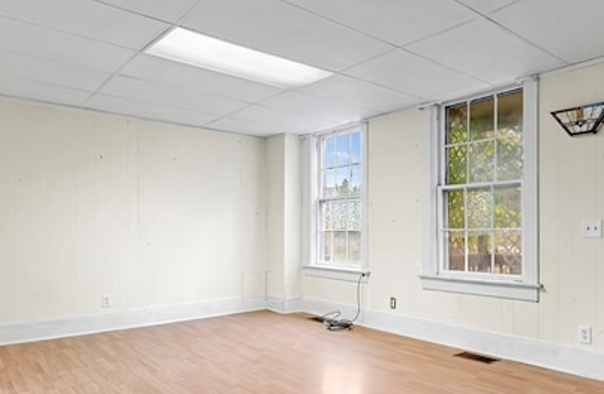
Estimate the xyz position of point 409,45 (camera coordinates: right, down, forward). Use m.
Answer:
(0.73, -1.00, 3.23)

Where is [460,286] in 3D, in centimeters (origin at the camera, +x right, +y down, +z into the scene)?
(146, 82, 422)

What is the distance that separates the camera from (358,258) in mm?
5543

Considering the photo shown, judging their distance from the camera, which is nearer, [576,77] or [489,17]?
[489,17]

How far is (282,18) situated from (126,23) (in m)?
0.93

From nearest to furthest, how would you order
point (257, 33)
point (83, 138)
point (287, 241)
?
point (257, 33), point (83, 138), point (287, 241)

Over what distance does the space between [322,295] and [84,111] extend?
10.8 ft

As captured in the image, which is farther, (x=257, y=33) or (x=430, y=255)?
(x=430, y=255)

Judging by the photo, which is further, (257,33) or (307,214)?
(307,214)

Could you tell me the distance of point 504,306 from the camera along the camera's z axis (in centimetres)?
387

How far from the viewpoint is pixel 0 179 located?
4722 millimetres

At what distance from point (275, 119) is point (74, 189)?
2180 millimetres

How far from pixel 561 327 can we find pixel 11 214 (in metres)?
4.94

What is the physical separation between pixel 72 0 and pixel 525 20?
2532mm

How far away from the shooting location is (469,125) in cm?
439

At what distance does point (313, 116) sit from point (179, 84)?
5.07 feet

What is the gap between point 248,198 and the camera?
637 cm

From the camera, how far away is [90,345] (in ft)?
14.9

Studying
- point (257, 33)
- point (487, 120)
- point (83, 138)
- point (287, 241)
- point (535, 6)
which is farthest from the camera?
point (287, 241)

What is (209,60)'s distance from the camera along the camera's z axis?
12.7ft

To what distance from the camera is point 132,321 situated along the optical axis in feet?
17.4

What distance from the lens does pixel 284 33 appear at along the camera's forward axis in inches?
122

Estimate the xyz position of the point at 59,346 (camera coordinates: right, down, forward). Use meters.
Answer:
(-2.20, 1.38, 4.50)
